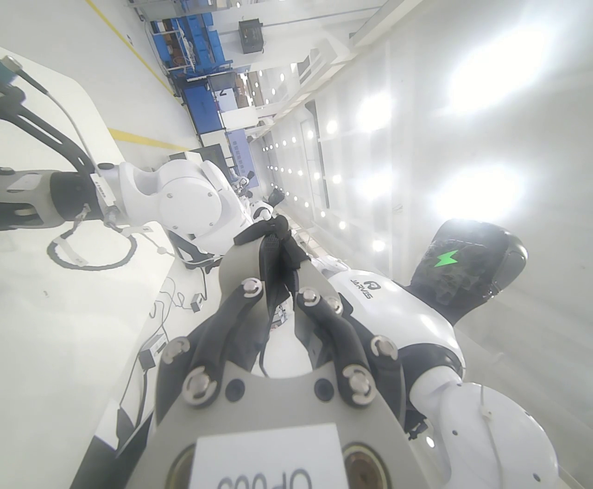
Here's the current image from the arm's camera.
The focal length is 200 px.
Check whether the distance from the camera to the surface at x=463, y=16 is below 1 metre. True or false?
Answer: false
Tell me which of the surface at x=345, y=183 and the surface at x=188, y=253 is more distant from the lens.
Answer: the surface at x=345, y=183
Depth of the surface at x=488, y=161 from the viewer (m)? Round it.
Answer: Close to 3.2 metres.
